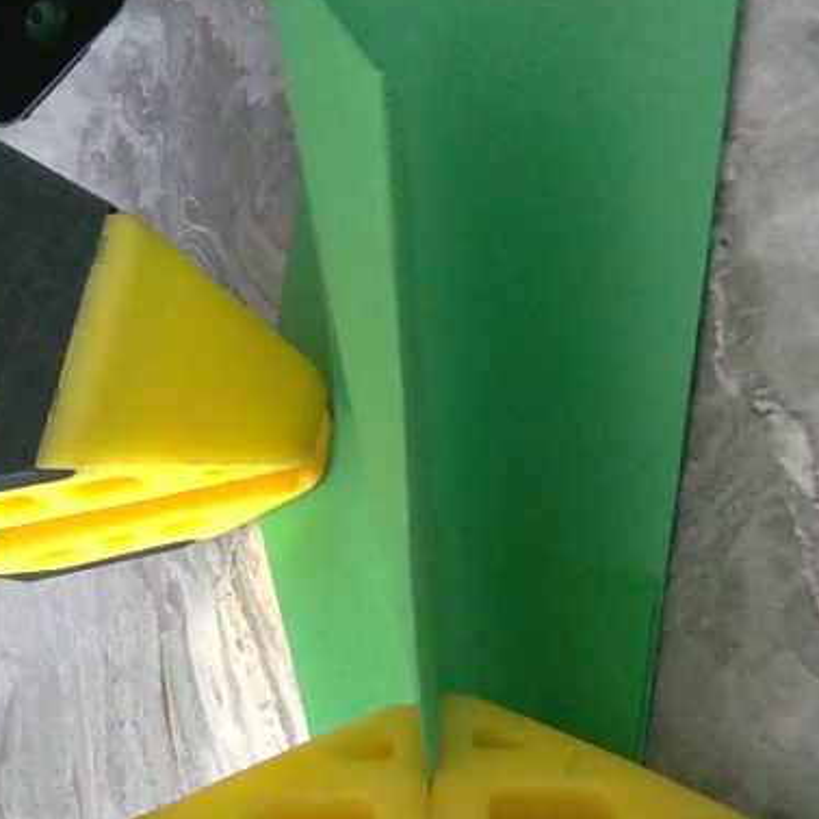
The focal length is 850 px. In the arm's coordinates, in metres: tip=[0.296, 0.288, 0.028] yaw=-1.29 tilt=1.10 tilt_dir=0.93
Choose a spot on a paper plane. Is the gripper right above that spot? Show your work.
Paper plane: at (551, 228)
Spot straight below the gripper: (516, 740)
Error right in the picture ≈ 0.019 m
Error up in the picture ≈ 0.058 m
Picture right, in the arm's axes = (cos(yaw), sin(yaw)) = (cos(-1.29), sin(-1.29)) = (0.277, -0.961)
Picture up, in the arm's axes = (-sin(yaw), cos(yaw)) = (0.961, 0.277)
Move = error right × picture right + error up × picture up = 0.019 × (0.277, -0.961) + 0.058 × (0.961, 0.277) = (0.061, -0.002) m
Goal = tip + move = (0.296, 0.288) + (0.061, -0.002) = (0.357, 0.286) m
Length of the move = √(0.061² + (-0.002)²) = 0.061 m
Lined up (within 0.02 m)? 0.061 ≥ 0.02, so no
